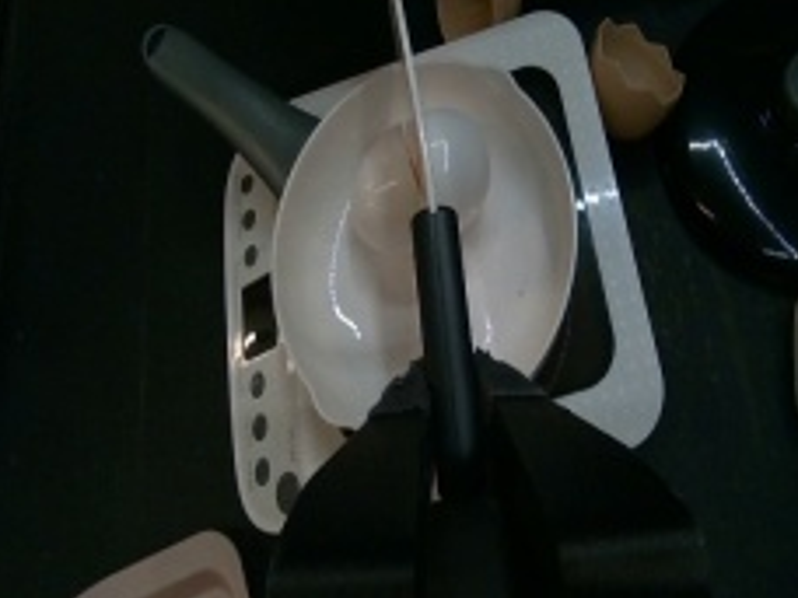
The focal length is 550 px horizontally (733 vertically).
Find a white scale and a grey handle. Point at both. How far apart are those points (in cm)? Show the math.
White scale: at (281, 442), depth ≈ 25.0 cm
Grey handle: at (264, 127), depth ≈ 24.9 cm
Gap across the image ≈ 10.8 cm
Depth gap = 25.0 - 24.9 = 0.1 cm
Distance = √(gap across the image² + depth gap²) = √(10.8² + 0.1²) = 10.8 cm
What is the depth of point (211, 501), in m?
0.284
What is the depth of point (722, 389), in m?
0.245
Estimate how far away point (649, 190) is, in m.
0.275
